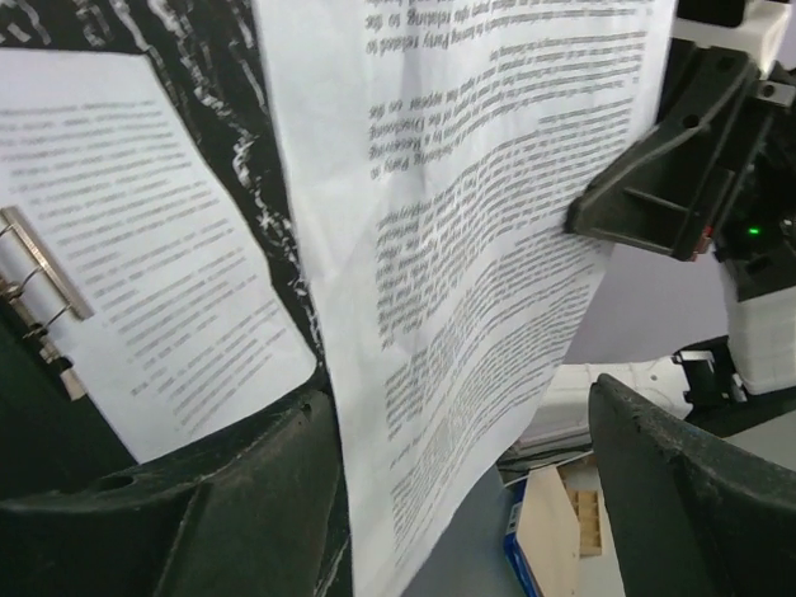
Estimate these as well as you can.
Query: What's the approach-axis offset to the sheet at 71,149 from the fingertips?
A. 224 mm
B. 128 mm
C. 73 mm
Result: A
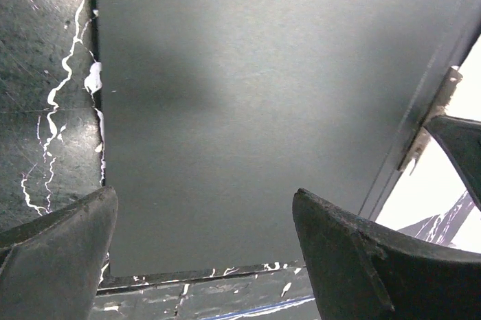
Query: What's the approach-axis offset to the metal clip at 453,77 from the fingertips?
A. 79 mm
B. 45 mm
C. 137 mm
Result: C
